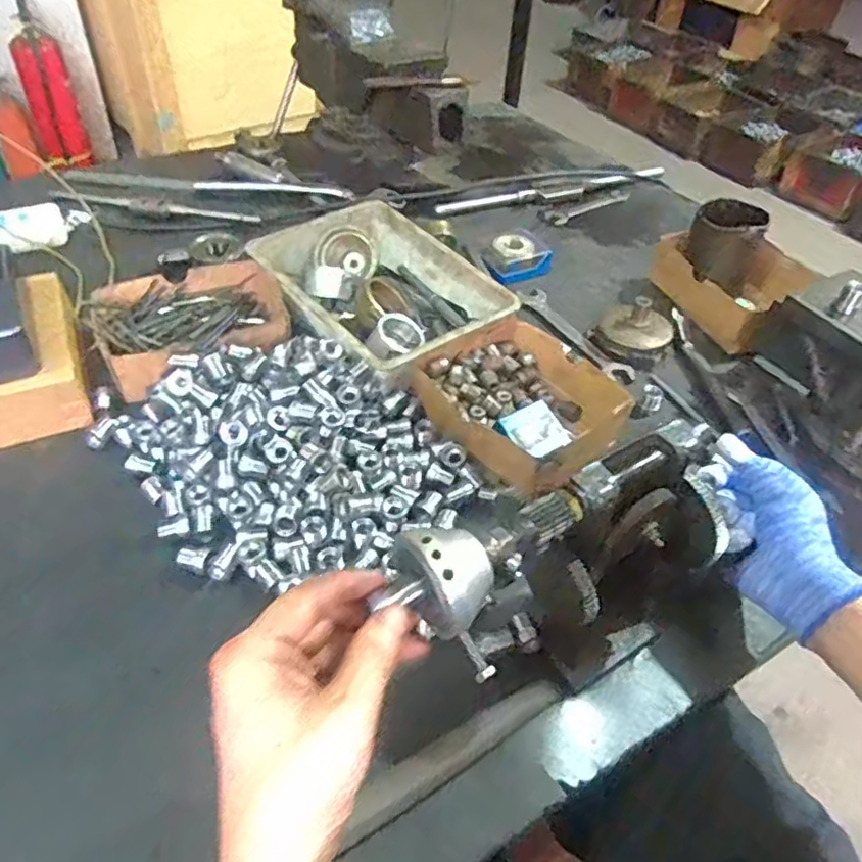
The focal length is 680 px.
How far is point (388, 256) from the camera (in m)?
0.660
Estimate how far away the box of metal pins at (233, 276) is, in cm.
66.8
